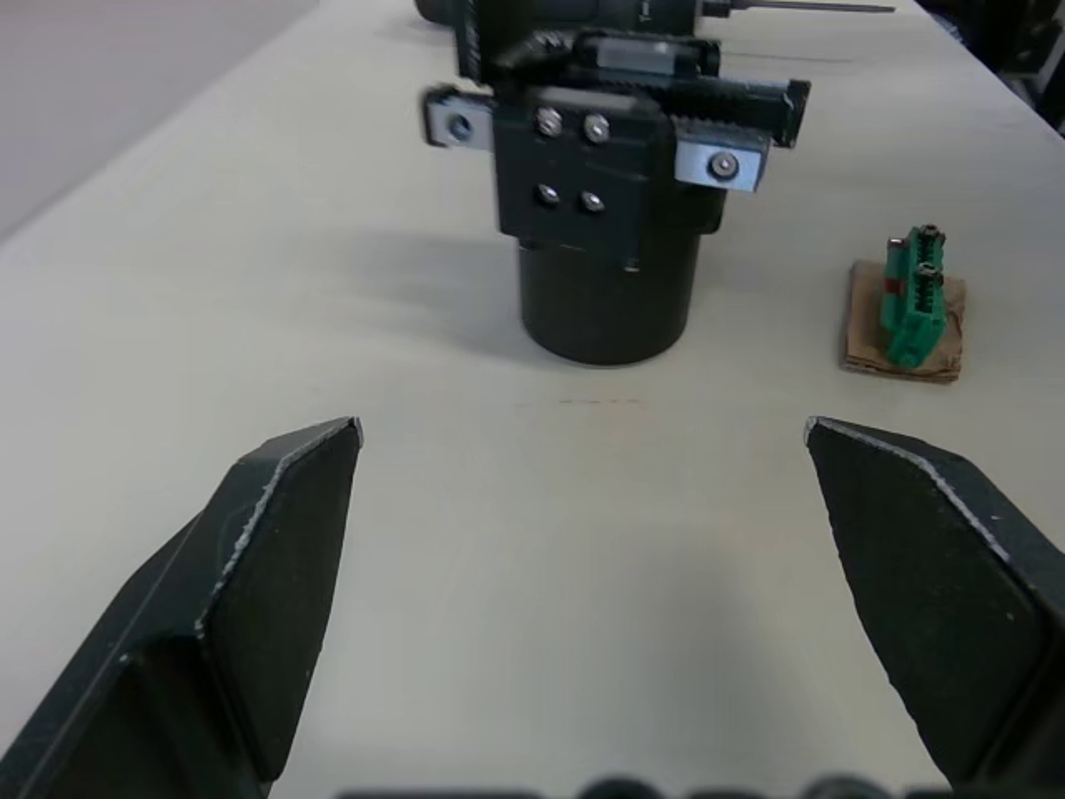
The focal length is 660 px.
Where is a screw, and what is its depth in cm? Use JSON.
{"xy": [549, 120], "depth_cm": 12.9}
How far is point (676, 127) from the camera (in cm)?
13.1
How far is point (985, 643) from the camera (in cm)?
6.4
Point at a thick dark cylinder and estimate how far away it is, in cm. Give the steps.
Position in the image: (593, 308)
Endpoints: (521, 304), (688, 294)
Size in pixels = sqrt((688 - 521)**2 + (304 - 294)**2) = 167 px
Physical size ~ 4.4 cm
Depth = focal length * physical size / size in pixels = 660 * 4.4 / 167 = 17.4 cm
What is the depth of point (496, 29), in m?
0.141
